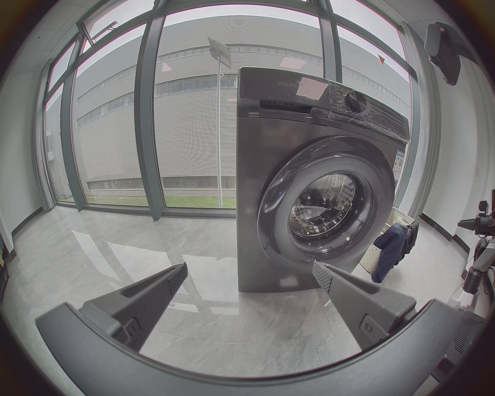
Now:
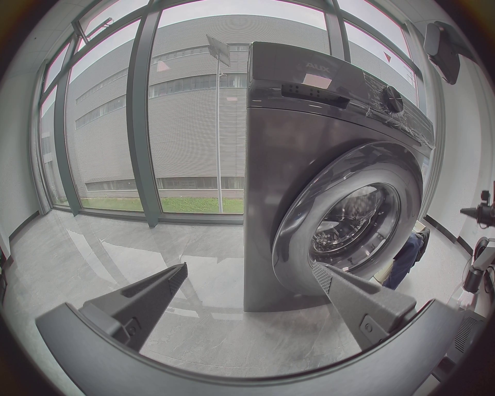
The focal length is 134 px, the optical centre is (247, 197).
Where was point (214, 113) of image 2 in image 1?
[215, 113]
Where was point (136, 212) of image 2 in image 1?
[141, 206]
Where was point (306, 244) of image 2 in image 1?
[285, 221]
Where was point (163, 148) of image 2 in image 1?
[166, 147]
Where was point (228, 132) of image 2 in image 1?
[228, 132]
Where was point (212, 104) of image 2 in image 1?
[213, 106]
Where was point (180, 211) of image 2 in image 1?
[182, 205]
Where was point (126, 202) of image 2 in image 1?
[131, 197]
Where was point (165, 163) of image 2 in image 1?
[167, 162]
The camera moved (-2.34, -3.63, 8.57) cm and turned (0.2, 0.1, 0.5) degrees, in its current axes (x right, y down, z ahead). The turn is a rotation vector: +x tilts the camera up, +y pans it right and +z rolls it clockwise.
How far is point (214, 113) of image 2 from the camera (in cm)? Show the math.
Match in image 1: (215, 113)
Lens distortion: too large to triangulate
Estimated depth ≈ 81.1 cm
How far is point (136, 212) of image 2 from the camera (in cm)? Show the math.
Match in image 1: (141, 206)
Lens distortion: too large to triangulate
Estimated depth ≈ 109.7 cm
